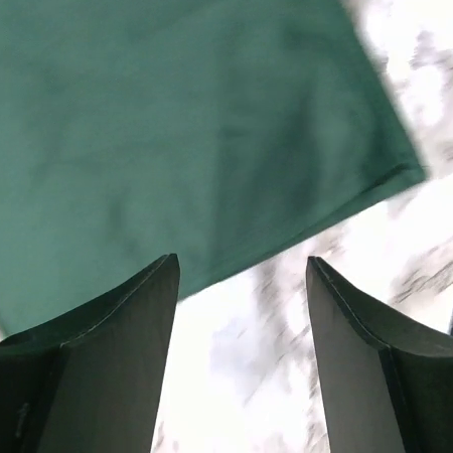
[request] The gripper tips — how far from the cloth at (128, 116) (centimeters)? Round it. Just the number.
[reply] 10
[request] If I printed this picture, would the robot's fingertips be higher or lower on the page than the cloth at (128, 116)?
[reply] lower
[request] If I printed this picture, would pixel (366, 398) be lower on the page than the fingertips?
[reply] yes
